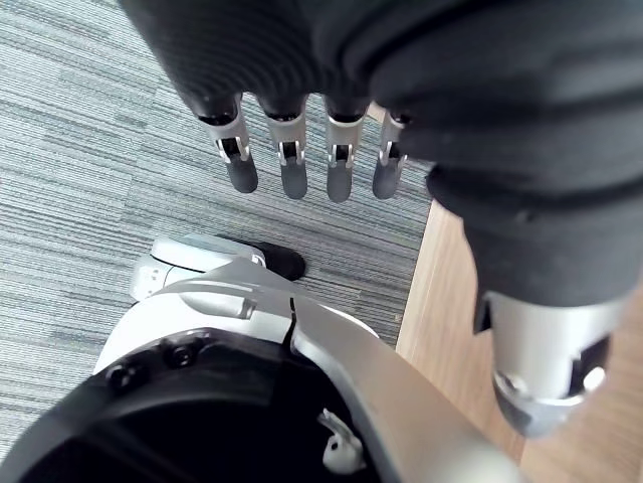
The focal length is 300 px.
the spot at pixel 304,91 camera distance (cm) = 6.3
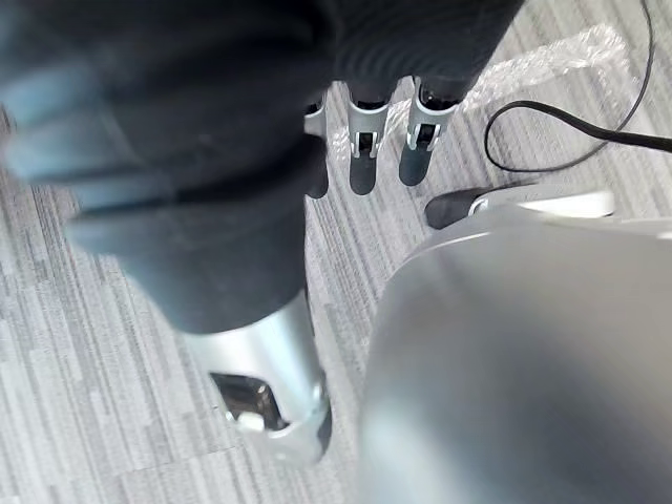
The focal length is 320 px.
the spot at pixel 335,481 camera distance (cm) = 59.4
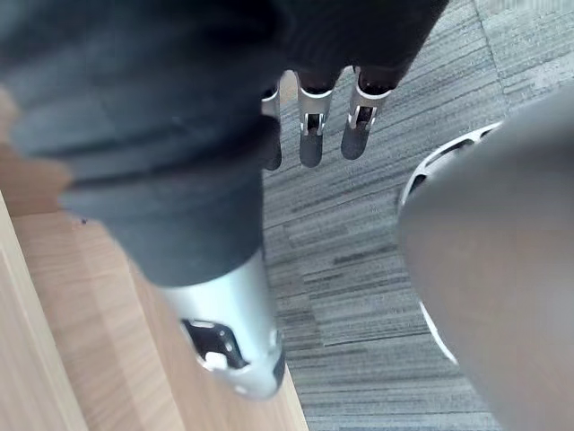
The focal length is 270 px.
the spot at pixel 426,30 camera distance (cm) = 6.4
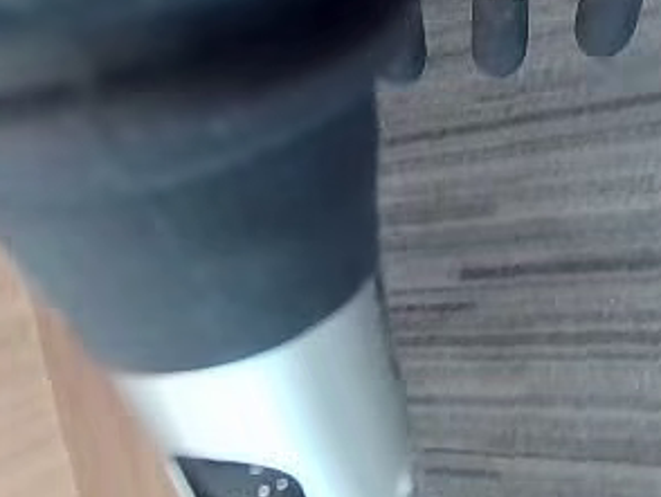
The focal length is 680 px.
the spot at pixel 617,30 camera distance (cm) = 16.1
